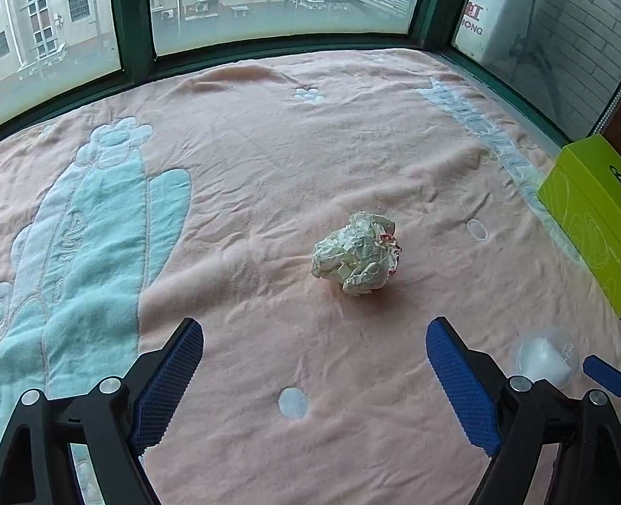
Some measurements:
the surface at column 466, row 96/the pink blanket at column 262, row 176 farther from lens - the surface at column 466, row 96
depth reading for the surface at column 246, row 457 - 16.0 cm
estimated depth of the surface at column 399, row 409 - 18.5 cm
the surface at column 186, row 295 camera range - 21.1 cm
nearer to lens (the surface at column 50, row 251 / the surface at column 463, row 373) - the surface at column 463, row 373
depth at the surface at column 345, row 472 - 16.0 cm
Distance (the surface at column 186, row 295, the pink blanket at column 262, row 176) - 13.5 cm
